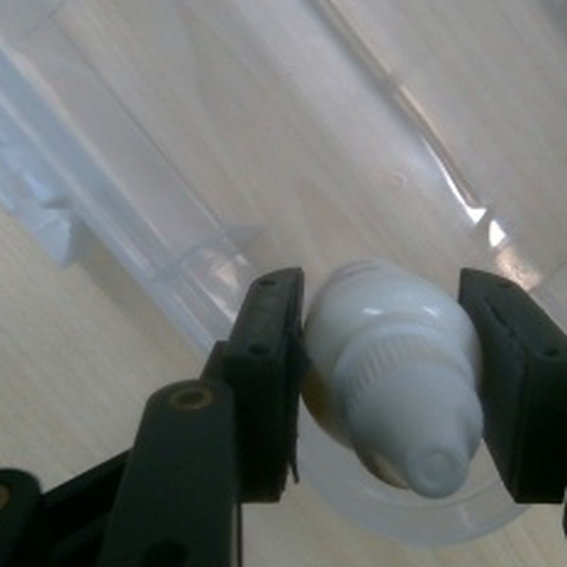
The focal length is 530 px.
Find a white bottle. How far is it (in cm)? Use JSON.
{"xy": [390, 390], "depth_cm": 7.4}
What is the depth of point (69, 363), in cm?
22.9
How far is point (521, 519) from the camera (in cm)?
24.1
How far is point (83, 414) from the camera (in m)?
0.23
